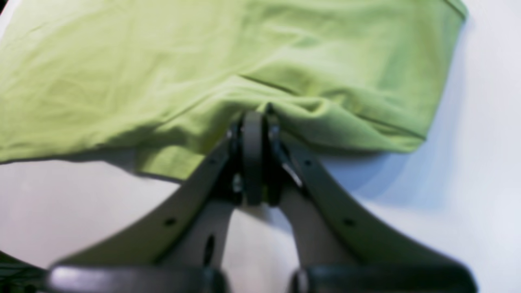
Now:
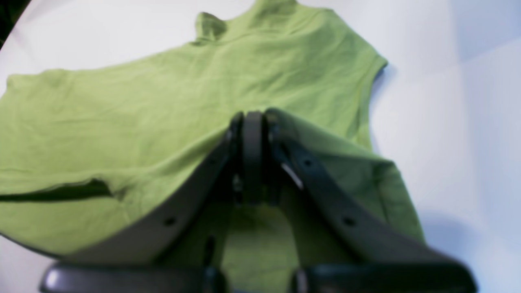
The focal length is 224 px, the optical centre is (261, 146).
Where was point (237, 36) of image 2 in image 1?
out of view
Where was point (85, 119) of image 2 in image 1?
out of view
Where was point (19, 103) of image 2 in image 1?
out of view
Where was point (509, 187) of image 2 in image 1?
out of view
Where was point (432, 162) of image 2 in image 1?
out of view
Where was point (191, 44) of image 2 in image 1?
out of view
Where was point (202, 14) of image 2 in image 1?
out of view
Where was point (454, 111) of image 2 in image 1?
out of view
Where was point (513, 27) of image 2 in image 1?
out of view
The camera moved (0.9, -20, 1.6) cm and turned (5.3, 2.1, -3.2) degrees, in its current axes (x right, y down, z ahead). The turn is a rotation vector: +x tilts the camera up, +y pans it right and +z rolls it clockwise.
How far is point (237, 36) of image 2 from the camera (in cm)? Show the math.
Match in image 1: out of view, so can't triangulate
Depth ≈ 28.3 cm
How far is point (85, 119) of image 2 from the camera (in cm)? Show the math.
Match in image 1: out of view, so can't triangulate
Depth ≈ 30.8 cm
